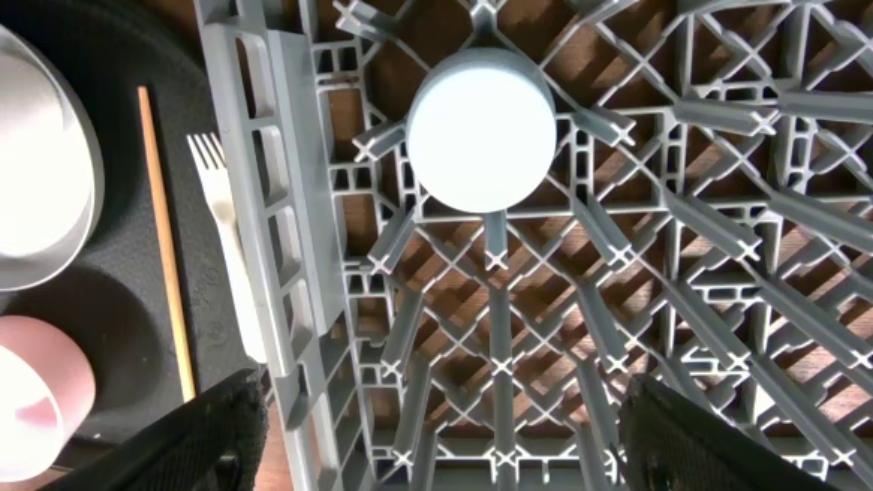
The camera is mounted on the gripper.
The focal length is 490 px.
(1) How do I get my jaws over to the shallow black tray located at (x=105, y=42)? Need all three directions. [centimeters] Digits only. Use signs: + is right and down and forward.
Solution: [-20.7, -4.8, 23.8]
